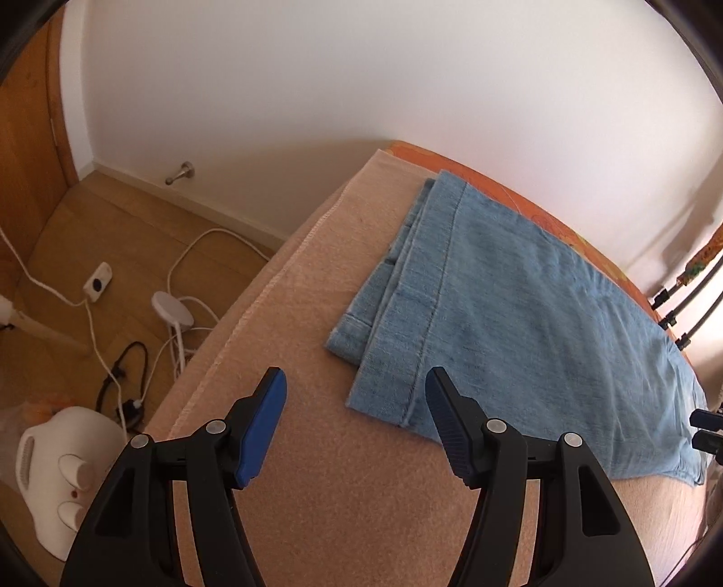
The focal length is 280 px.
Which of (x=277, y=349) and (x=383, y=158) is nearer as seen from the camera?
(x=277, y=349)

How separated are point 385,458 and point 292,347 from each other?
66mm

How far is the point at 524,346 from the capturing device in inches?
6.14

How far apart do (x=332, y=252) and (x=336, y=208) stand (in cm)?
4.9

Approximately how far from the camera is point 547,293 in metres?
0.191

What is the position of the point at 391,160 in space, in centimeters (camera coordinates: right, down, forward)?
(3.7, -15.1, 27.6)

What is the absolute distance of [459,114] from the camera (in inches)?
11.74

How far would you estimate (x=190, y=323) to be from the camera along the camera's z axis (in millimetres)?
431

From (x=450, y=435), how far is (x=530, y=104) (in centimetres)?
39.0

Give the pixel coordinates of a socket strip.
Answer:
(97,282)

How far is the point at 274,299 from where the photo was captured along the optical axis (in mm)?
142

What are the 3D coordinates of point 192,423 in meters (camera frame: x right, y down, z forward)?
(-0.070, 0.053, 0.096)

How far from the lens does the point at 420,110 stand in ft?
1.031

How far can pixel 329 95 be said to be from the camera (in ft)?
1.104

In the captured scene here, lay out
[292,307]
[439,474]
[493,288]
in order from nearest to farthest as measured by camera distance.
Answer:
[439,474] < [292,307] < [493,288]

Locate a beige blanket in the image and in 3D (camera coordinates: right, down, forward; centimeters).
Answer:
(344,488), at (-0.5, 7.6, 9.4)

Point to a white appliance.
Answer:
(68, 470)

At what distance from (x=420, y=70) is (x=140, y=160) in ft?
2.590

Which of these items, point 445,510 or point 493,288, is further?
point 493,288

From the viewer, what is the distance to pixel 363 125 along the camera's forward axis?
360mm
